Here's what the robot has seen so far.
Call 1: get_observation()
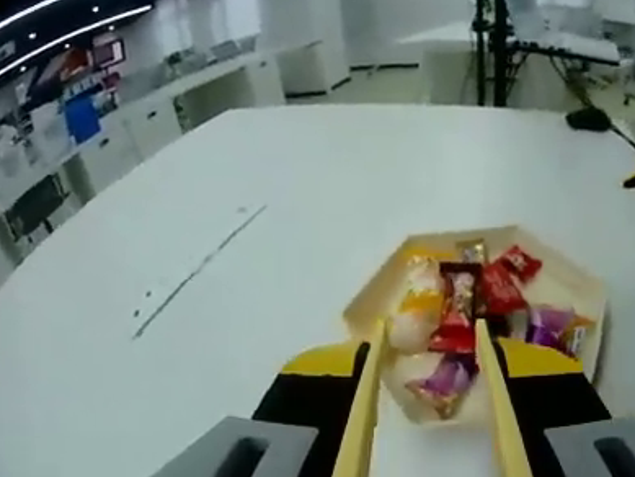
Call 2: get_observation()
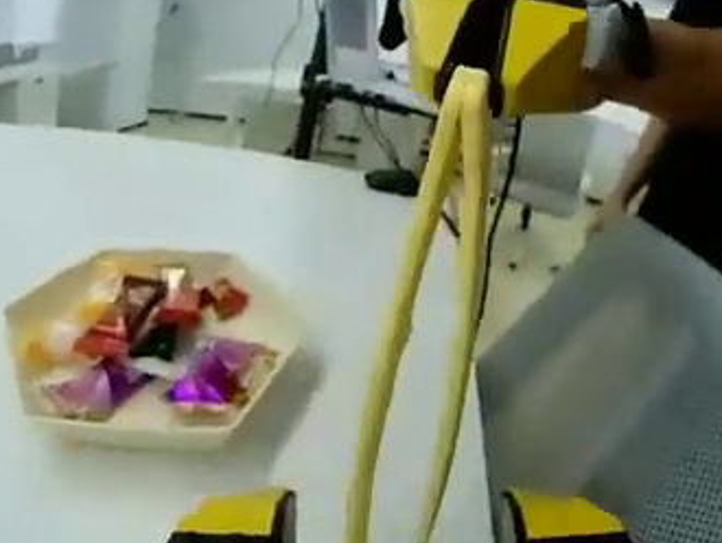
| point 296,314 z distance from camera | 0.319 m. |
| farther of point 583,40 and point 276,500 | Point 583,40. |
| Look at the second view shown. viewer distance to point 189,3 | 4.016 m. |
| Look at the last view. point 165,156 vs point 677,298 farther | Point 165,156. |
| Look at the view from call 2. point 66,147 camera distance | 0.718 m. |
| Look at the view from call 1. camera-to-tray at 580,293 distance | 0.232 m. |
